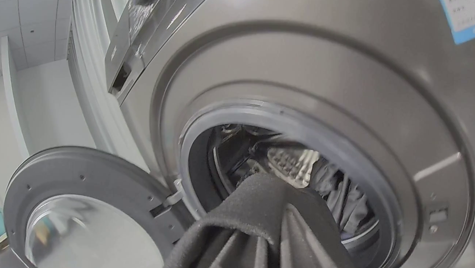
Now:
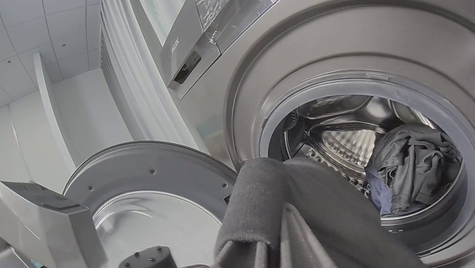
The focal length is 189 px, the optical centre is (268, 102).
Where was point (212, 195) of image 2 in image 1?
[138, 207]
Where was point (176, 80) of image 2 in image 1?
[114, 87]
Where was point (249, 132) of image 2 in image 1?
[173, 148]
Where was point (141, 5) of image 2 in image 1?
[110, 0]
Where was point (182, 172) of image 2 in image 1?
[109, 181]
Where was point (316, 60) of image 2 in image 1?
[220, 84]
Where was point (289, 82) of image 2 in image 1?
[199, 103]
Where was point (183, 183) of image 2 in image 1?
[110, 191]
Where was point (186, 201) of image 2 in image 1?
[113, 210]
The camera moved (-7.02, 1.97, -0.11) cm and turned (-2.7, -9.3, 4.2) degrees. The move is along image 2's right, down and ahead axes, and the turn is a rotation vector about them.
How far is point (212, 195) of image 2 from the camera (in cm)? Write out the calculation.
In image 1: (138, 207)
Lens distortion: too large to triangulate
Depth ≈ 30.7 cm
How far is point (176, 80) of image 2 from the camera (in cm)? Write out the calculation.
In image 1: (114, 87)
Lens distortion: too large to triangulate
Depth ≈ 36.9 cm
